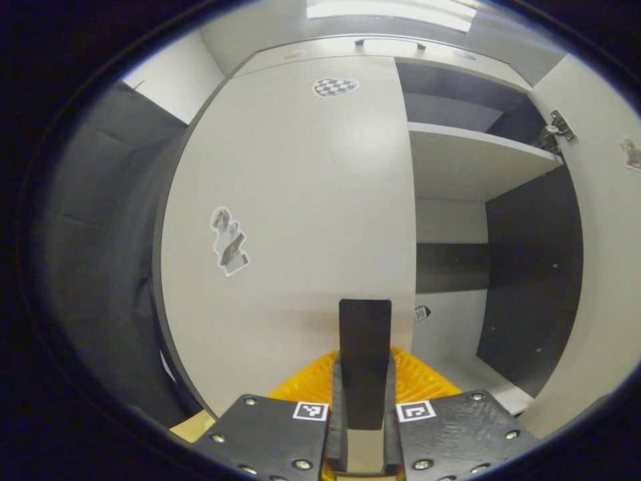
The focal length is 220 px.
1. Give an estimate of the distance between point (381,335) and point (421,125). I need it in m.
about 0.206 meters
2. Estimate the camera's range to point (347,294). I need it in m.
about 0.160 meters
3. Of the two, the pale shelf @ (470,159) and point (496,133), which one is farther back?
point (496,133)
